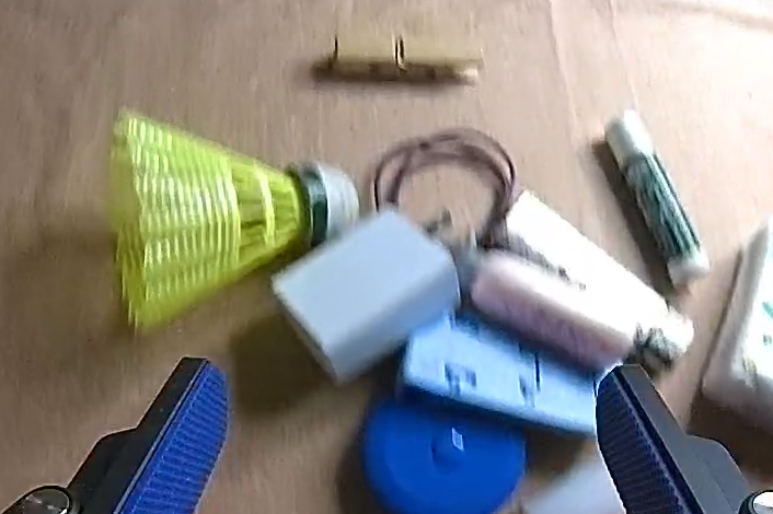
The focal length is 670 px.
Estimate the width of the grey adapter: is it below 0.026 m? Format: JSON -> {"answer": false}
With respect to the blue disc, does the pink roll appear down or up in the frame? Format: JSON -> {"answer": "up"}
can you tell me if the blue disc is down or up from the grey adapter in the picture? Format: JSON -> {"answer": "down"}
Taking the blue disc as the reference point, is the pink roll to the right or to the left in the picture? Format: JSON -> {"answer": "right"}
